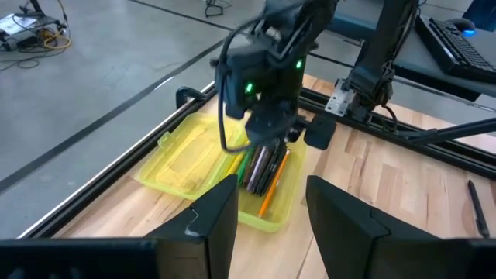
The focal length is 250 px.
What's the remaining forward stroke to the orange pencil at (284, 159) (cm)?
39.0
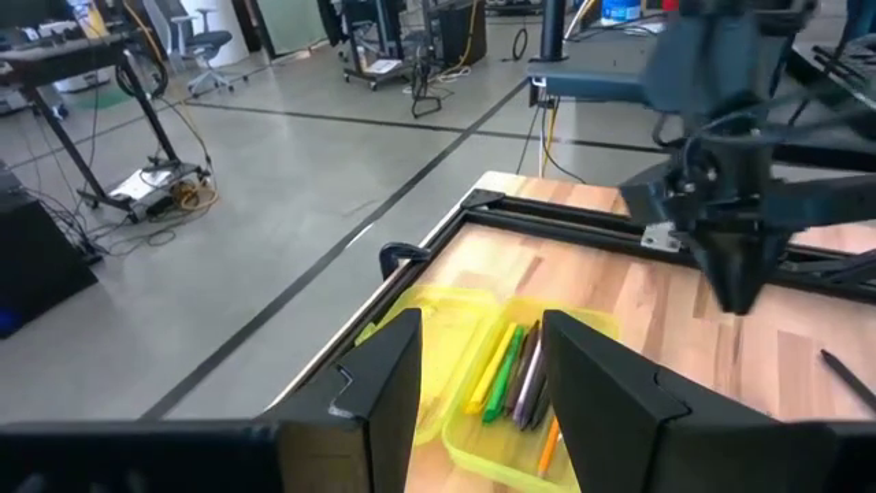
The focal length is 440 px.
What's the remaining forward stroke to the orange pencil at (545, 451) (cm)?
23.6
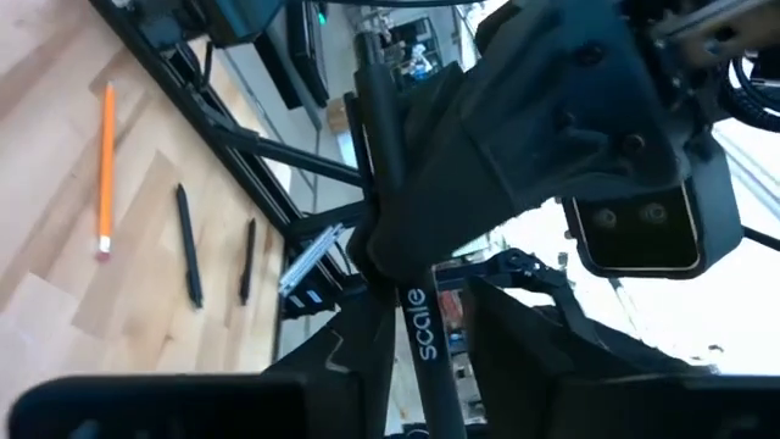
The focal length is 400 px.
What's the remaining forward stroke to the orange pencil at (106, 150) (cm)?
26.8
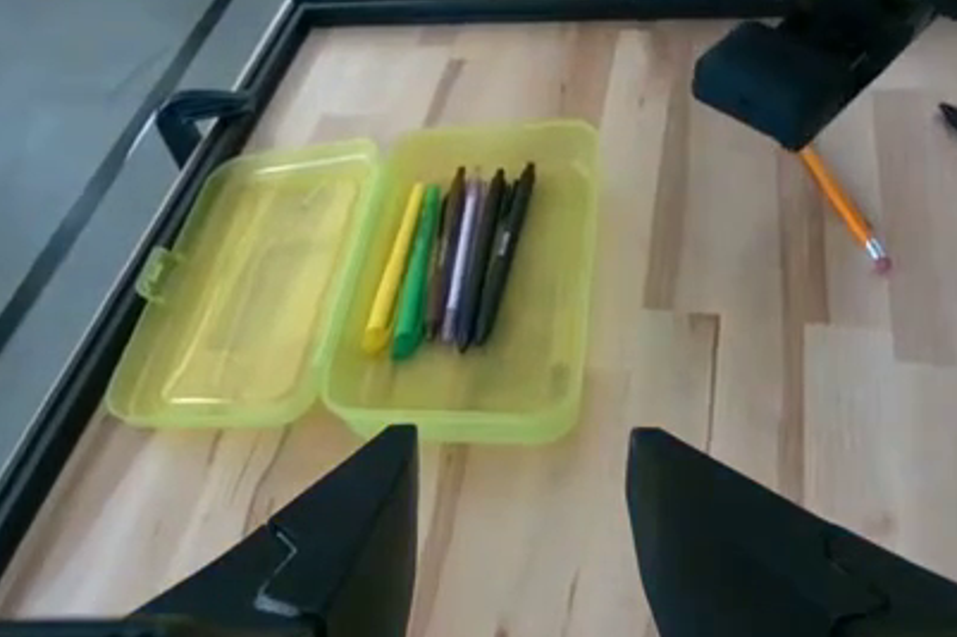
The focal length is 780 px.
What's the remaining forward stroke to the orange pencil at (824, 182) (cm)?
37.0
